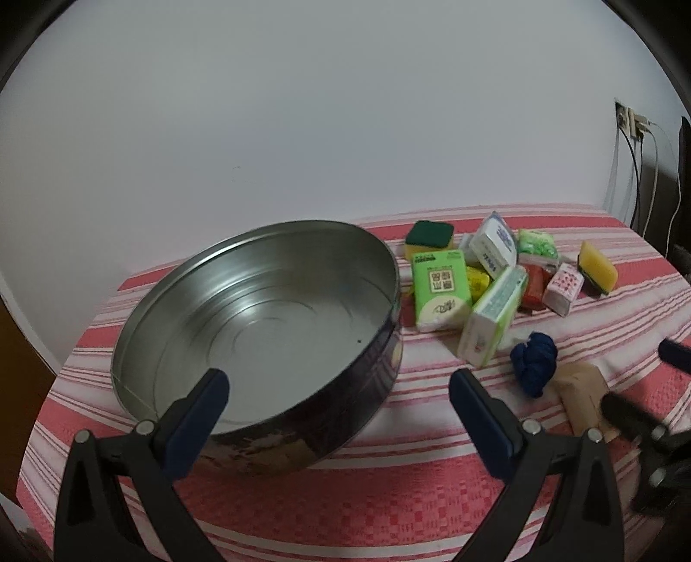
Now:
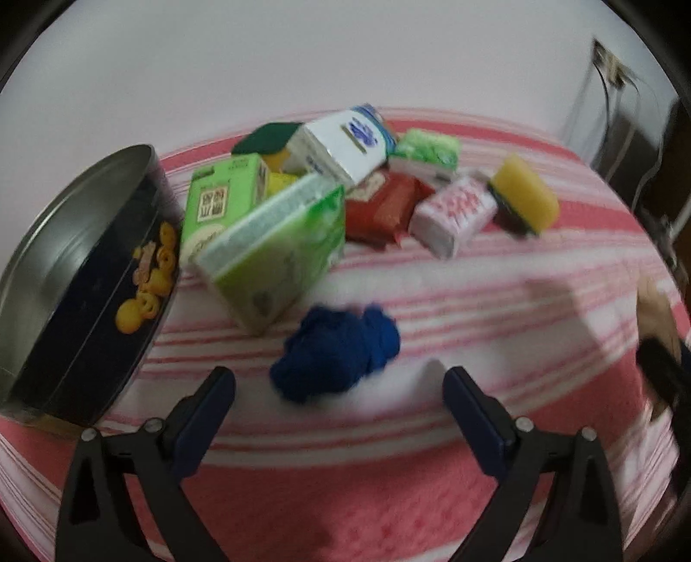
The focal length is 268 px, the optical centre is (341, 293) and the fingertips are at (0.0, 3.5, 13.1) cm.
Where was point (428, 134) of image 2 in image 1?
[534, 233]
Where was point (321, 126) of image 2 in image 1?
[490, 233]
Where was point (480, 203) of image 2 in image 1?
[577, 279]
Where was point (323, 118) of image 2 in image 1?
[486, 226]
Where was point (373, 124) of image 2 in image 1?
[505, 228]
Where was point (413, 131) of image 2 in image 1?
[524, 232]
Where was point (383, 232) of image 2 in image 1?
[534, 302]
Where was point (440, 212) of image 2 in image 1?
[560, 287]
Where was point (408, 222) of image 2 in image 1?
[542, 296]
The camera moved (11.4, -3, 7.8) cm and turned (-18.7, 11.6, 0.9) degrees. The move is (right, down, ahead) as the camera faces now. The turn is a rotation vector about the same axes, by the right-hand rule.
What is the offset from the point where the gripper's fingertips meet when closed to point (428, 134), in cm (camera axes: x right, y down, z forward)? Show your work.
In image 1: (534, 233)
Lens distortion: too large to triangulate
Depth by eye ~ 20.3 cm
Right of the camera ~ 8.0 cm
Down from the camera ~ -14.4 cm
From the fingertips = (right, down, depth) - fingertips = (8.0, -14.4, 20.3) - (0.0, 3.5, 13.1) = (8.0, -17.9, 7.2) cm
Would closing now pinch that exact spot? no
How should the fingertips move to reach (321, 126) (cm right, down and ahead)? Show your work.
In image 1: (490, 233)
Lens distortion: too large to triangulate
Depth by eye ~ 15.1 cm
Right of the camera ~ -1.3 cm
Down from the camera ~ -10.9 cm
From the fingertips = (right, down, depth) - fingertips = (-1.3, -10.9, 15.1) - (0.0, 3.5, 13.1) = (-1.3, -14.4, 2.0) cm
Would closing now pinch that exact spot? no
